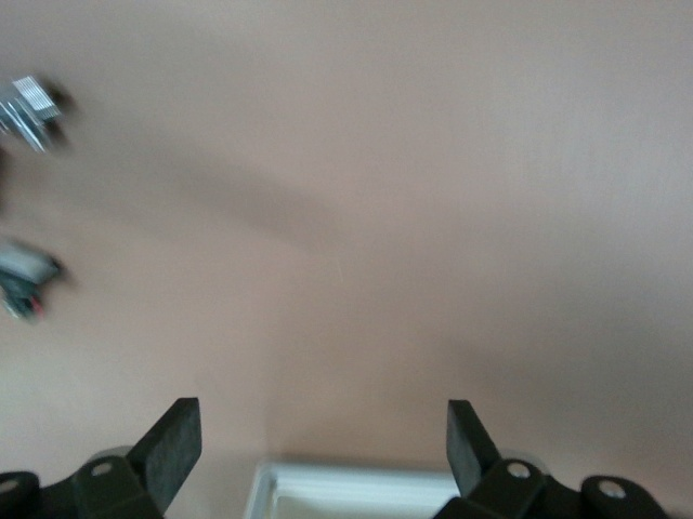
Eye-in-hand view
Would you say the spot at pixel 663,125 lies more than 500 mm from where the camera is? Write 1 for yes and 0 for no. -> 0
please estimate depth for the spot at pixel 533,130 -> ~29.5 cm
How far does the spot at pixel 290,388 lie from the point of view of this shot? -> ~39.4 cm
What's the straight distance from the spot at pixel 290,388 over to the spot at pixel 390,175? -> ~21.8 cm
